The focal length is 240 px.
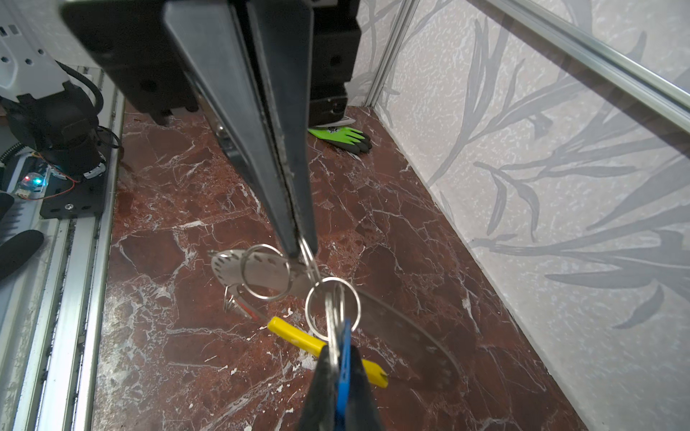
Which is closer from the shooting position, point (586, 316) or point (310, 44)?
point (310, 44)

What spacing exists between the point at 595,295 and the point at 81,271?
845 mm

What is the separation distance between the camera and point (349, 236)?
1.717ft

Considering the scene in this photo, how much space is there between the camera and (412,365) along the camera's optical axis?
408mm

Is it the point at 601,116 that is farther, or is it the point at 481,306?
the point at 481,306

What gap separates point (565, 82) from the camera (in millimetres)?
445

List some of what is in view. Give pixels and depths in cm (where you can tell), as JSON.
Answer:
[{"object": "blue plastic tag", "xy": [345, 336], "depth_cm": 8.3}, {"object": "keyring", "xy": [333, 309]}]

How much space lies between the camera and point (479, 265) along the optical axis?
608 mm

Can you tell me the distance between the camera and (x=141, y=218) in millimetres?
414

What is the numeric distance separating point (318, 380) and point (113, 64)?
117 millimetres

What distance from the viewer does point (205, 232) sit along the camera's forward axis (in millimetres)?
434

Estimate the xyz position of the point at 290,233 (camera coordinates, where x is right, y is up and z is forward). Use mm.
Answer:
(-15, -5, 79)

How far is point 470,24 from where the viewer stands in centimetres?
57.7

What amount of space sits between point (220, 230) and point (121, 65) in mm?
394

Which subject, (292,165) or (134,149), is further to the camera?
(134,149)

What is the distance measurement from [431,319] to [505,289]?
24.2 centimetres

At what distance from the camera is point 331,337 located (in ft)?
0.288

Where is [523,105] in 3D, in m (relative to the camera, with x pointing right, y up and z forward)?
(0.392, 0.219, 0.506)
